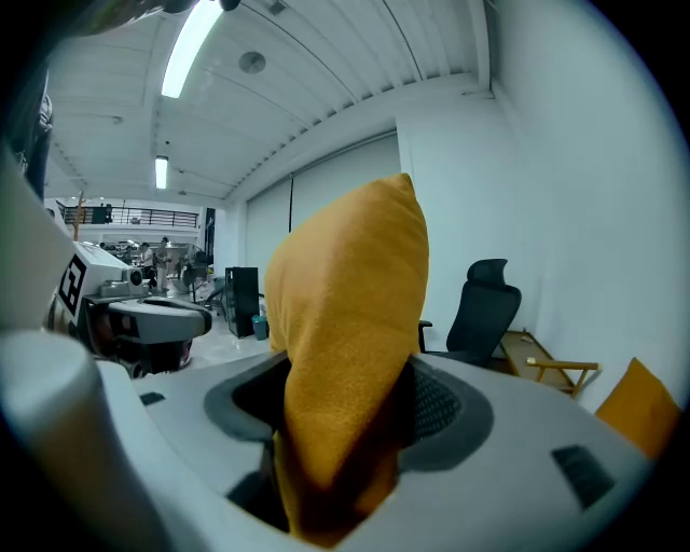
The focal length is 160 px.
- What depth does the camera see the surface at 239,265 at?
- 3261 mm
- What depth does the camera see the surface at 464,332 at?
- 849 mm
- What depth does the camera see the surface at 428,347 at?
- 1150 mm
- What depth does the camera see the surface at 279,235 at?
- 2506 mm
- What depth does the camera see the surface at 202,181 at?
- 2456 mm
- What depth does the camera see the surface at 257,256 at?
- 2998 mm
